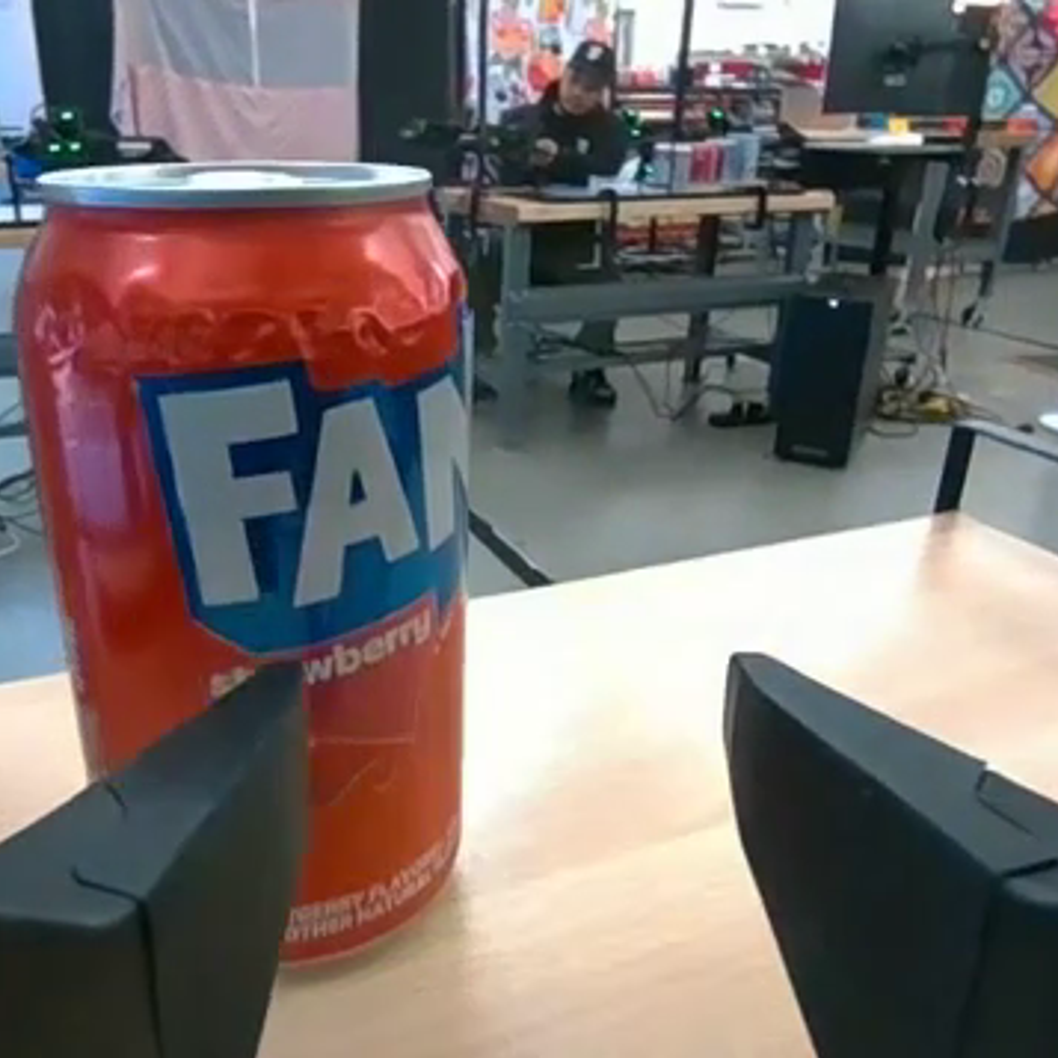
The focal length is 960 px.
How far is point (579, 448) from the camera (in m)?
3.48
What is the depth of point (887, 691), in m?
0.24
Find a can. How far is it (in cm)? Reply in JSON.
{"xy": [238, 285], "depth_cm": 11.7}
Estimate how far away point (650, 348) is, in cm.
379.2
